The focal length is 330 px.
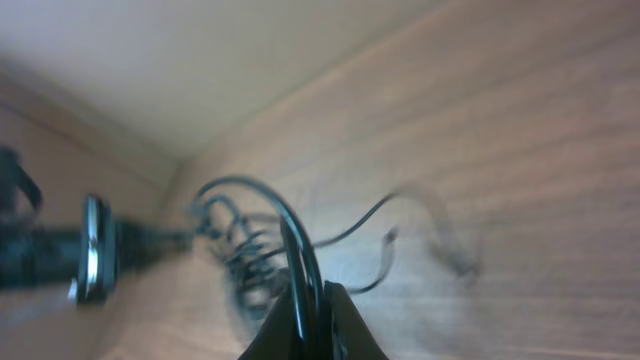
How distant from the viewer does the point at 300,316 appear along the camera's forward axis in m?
0.073

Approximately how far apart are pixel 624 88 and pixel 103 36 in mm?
867

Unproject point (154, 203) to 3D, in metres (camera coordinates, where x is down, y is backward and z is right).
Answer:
(0.070, -0.941, -0.473)

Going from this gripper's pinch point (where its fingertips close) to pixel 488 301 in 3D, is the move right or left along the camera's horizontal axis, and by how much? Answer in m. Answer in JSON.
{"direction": "right", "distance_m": 0.141}

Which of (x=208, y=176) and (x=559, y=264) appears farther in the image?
(x=208, y=176)

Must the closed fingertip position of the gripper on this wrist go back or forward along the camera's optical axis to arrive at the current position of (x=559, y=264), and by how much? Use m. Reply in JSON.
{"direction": "forward", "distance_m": 0.149}

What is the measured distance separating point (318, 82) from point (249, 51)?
0.158 metres

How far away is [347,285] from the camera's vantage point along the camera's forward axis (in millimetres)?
366

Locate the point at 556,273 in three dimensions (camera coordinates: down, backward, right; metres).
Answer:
(0.071, -0.243, 0.181)

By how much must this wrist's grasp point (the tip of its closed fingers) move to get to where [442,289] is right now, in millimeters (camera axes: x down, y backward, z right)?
(65, -199, 115)

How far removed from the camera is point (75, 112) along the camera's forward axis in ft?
2.858

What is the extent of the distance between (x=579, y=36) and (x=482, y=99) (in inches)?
4.06

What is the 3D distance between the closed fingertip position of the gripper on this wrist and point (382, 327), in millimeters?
253

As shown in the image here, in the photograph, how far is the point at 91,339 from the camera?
2.467 ft

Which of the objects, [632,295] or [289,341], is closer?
[289,341]

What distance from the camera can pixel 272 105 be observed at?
2.495 feet

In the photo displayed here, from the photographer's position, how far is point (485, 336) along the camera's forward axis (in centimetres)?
25.4

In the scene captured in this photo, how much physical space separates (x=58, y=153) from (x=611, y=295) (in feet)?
3.481

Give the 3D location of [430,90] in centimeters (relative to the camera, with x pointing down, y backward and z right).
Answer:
(-11.8, -43.0, 15.1)

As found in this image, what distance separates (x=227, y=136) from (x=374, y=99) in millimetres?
477

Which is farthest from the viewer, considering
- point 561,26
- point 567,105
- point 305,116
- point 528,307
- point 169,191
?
point 169,191

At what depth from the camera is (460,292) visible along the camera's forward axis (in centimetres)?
28.2

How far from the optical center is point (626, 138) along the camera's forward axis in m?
0.255

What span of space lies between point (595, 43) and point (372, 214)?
0.915 ft

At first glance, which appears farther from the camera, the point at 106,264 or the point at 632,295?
the point at 106,264

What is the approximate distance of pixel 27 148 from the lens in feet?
2.561

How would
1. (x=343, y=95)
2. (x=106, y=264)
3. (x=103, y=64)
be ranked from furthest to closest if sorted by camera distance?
(x=103, y=64)
(x=343, y=95)
(x=106, y=264)
